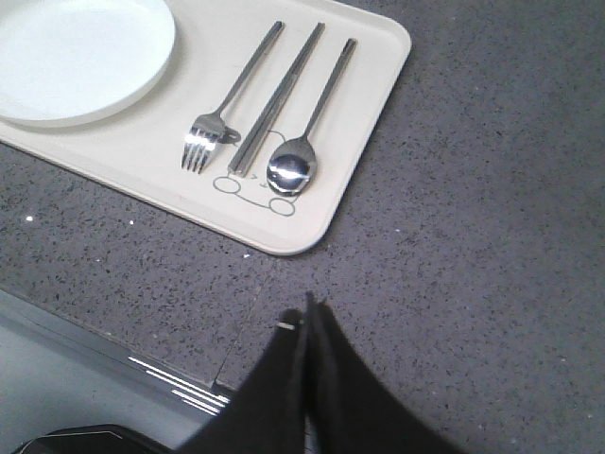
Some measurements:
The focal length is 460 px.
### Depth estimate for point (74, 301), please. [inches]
The camera is 12.1 in from point (74, 301).

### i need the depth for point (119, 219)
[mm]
It's about 338 mm away.

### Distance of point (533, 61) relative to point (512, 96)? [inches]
They're about 2.1 in apart.

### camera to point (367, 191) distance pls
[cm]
Estimated at 35.8 cm.

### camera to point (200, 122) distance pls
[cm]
It's roughly 36.8 cm from the lens.

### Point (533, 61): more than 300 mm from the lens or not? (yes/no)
Yes

